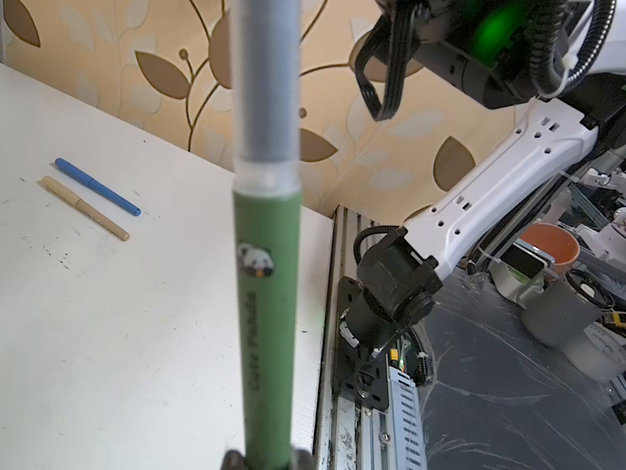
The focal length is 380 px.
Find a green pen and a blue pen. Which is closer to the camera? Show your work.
Green pen: pixel (271, 260), depth ≈ 6.3 cm
Blue pen: pixel (62, 165), depth ≈ 53.1 cm
Comparison: 6.3 < 53.1
Closer: green pen
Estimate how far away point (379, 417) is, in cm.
43.3
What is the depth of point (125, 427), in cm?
33.4
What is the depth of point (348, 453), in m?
0.390
